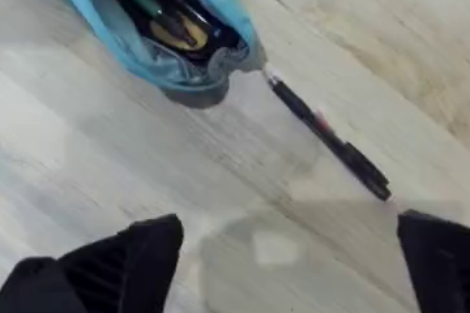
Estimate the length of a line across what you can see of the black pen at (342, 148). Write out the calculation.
Actual size ≈ 14.1 cm
Endpoints: (265, 71), (389, 195)
Size in pixels = √((389 - 265)² + (195 - 71)²) = 175 px
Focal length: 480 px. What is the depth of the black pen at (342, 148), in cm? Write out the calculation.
Distance = focal length × actual size / size in pixels = 480 × 14.1 / 175 = 38.7 cm
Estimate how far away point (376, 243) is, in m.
0.387
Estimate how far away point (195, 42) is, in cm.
35.1
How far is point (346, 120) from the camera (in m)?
0.387
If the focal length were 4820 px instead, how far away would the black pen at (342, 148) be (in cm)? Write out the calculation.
Distance = focal length × actual size / size in pixels = 4820 × 14.1 / 175 = 388.4 cm
